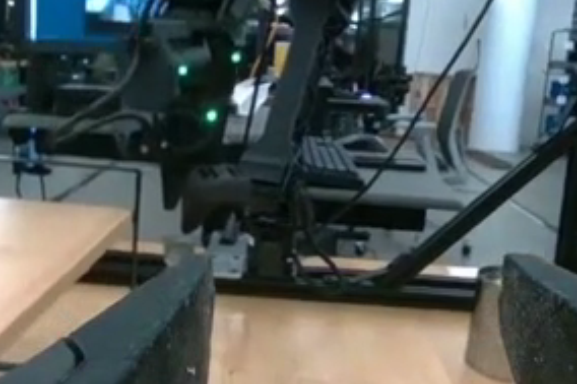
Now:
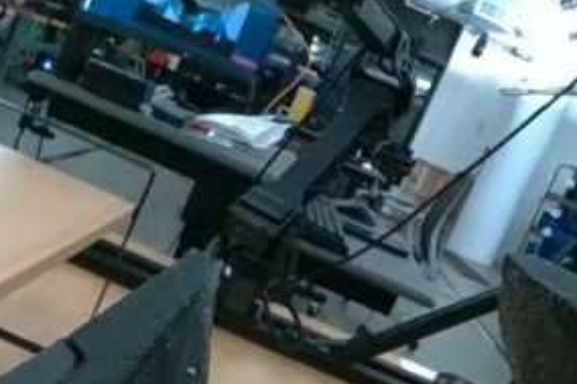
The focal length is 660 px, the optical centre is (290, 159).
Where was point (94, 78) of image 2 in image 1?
[67, 102]
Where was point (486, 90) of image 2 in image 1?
out of view
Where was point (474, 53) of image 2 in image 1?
out of view
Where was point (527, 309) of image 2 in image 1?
on the gripper
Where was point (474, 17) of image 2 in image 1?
out of view
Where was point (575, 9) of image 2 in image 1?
out of view
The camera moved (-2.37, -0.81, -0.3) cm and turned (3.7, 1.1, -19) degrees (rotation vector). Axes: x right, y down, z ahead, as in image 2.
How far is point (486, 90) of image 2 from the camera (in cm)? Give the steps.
In image 1: out of view, so can't triangulate
Depth ≈ 500.6 cm
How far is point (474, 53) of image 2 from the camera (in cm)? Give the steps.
In image 1: out of view, so can't triangulate
Depth ≈ 499.7 cm
